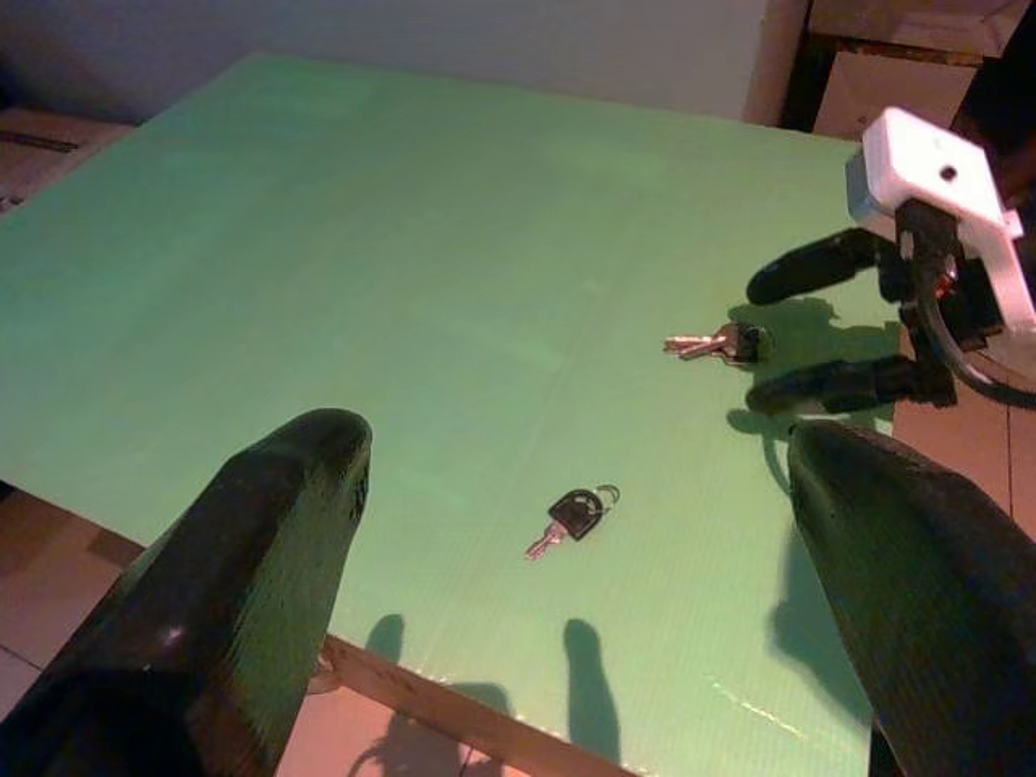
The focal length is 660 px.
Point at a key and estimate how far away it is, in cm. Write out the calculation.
Position in the image: (580, 509)
Edges: (527, 558), (606, 486)
Apparent size = √((606 - 527)² + (558 - 486)²) = 107 px
Real size ≈ 5.2 cm
Distance = focal length · real size / apparent size = 660 · 5.2 / 107 = 32.1 cm
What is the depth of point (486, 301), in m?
0.39
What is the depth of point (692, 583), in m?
0.28
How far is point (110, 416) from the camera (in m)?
0.34
